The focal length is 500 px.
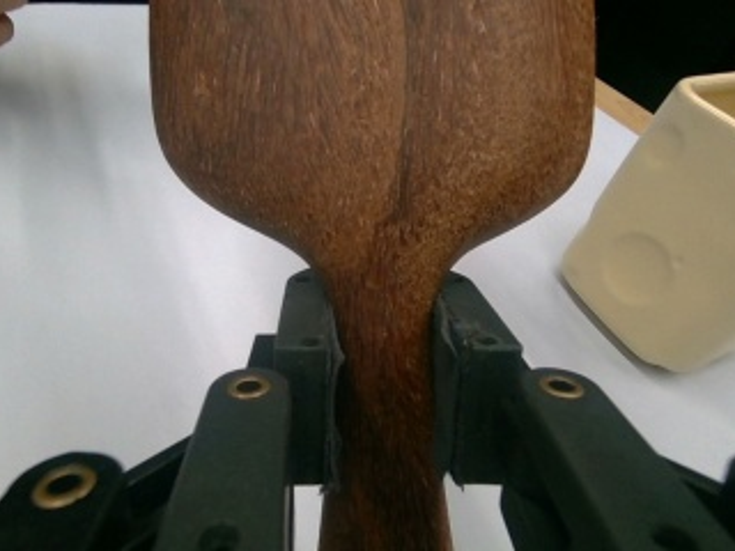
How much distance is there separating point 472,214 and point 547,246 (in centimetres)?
22.9

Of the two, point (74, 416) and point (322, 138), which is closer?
point (322, 138)

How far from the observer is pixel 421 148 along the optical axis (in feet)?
0.276

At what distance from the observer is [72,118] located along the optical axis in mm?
294

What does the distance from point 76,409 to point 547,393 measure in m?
0.173

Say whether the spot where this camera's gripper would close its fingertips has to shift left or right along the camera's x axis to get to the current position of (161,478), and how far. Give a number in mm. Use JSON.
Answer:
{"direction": "left", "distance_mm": 27}

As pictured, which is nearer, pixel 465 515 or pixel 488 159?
pixel 488 159

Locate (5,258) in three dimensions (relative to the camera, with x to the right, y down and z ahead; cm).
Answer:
(-16.5, -0.8, 21.5)

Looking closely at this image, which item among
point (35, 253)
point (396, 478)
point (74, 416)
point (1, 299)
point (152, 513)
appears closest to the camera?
point (152, 513)

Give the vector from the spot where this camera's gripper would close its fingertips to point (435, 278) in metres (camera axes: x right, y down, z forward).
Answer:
(0.011, -0.006, -0.025)

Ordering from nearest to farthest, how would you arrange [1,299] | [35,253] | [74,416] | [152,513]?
[152,513], [74,416], [1,299], [35,253]

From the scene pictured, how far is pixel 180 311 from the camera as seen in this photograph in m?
0.216

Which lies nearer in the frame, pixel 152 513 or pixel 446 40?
pixel 152 513

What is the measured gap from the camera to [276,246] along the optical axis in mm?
255

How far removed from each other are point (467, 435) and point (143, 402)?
5.87 inches

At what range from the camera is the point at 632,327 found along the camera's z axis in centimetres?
23.8

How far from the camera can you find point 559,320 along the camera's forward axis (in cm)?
25.8

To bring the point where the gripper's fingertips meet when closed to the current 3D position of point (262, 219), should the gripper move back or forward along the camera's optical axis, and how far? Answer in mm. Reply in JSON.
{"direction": "back", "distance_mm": 26}

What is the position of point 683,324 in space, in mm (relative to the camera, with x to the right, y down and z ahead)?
(132, 21, 218)

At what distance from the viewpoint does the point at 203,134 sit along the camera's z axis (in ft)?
0.270

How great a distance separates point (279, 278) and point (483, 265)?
11.1 centimetres

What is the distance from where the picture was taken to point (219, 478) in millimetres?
50

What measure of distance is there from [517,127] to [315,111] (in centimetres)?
3.4

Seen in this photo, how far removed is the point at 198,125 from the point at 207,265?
0.537 ft

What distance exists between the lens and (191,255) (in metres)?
0.239

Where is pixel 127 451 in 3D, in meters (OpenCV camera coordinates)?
(-0.085, 0.062, 0.171)

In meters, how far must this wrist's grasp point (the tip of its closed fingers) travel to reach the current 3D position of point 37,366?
0.150
